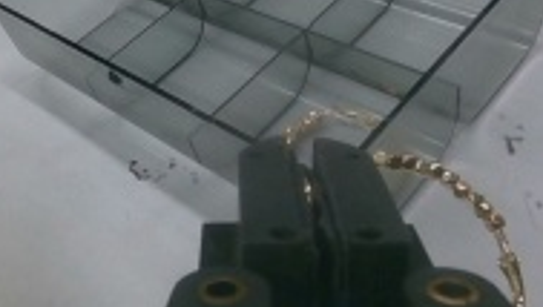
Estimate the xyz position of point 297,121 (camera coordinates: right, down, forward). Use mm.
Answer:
(9, -11, 227)

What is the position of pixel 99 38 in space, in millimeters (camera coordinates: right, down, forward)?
(-82, -54, 292)

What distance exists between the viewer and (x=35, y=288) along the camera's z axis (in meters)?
0.206

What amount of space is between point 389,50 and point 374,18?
1.9 cm

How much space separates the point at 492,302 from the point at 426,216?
0.418ft

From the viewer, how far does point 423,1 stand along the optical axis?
0.837 feet

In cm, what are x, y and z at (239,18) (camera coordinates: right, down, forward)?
(-1.3, -5.4, 24.8)

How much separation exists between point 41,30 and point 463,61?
0.487 feet

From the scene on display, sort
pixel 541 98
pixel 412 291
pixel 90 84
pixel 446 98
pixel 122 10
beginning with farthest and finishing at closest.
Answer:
pixel 122 10 > pixel 90 84 > pixel 541 98 > pixel 446 98 > pixel 412 291

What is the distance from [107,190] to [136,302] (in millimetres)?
50

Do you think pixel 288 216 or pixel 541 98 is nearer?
pixel 288 216

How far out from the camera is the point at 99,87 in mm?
228

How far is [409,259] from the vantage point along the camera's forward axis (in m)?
0.076

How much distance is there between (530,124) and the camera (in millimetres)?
208

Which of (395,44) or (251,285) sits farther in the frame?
(395,44)

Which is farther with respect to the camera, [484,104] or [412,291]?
[484,104]

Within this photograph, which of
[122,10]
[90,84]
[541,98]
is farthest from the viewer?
[122,10]

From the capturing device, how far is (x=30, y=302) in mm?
202

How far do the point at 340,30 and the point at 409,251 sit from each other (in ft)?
0.570

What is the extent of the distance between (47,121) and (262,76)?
0.314 ft

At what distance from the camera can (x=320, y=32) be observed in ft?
0.752

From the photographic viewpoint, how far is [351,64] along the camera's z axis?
0.717 ft

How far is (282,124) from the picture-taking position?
228 mm
